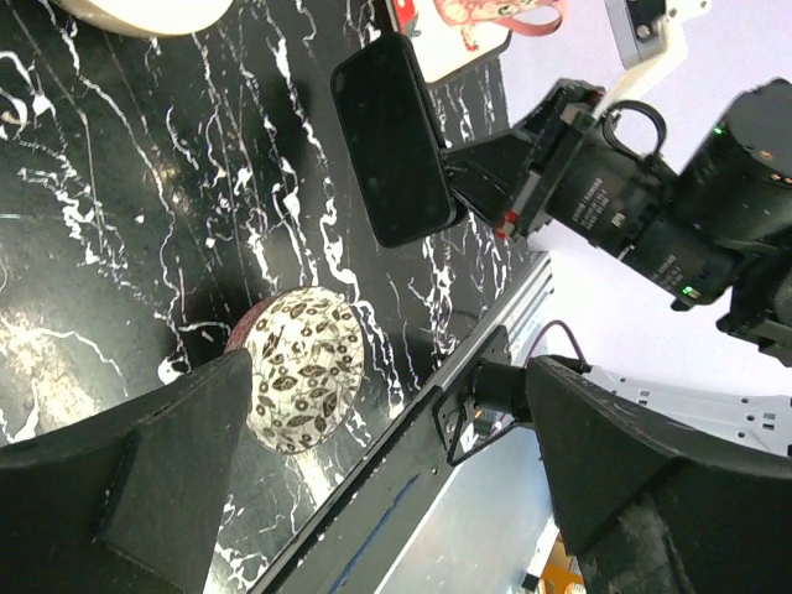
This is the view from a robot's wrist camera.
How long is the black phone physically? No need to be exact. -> 14 cm
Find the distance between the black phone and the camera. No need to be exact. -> 35 cm
